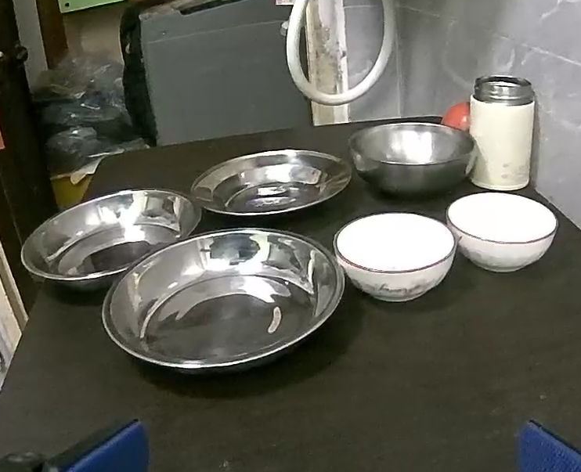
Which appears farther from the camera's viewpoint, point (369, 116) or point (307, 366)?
point (369, 116)

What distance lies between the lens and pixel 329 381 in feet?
1.12

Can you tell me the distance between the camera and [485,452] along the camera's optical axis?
27.7 cm

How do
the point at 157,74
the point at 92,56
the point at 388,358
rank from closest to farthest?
the point at 388,358, the point at 157,74, the point at 92,56

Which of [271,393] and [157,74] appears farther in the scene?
[157,74]

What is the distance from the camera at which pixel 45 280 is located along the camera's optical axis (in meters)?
0.49

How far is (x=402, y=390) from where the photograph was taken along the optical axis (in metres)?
0.33

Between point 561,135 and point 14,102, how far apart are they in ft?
5.11

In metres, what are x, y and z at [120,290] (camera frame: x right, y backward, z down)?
(-0.123, -0.404, 0.037)

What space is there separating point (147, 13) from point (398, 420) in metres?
1.49

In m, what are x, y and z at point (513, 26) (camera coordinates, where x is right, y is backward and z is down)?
(0.231, -0.555, -0.227)

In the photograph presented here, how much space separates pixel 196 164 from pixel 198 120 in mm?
729

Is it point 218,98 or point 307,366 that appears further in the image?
point 218,98

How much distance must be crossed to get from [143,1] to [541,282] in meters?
1.98

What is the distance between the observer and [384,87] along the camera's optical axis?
3.351 feet

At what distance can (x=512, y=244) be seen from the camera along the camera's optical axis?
397 millimetres

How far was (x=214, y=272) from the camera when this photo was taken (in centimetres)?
44.5

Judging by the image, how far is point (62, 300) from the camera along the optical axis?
45.9 centimetres

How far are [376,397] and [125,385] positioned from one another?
0.16 m

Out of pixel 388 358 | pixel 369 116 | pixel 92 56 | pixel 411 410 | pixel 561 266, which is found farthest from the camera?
pixel 92 56

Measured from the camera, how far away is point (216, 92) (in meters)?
1.36

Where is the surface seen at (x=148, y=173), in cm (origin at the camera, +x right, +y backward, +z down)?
(-17.3, -69.1, -7.7)

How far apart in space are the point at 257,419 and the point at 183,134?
46.09 inches
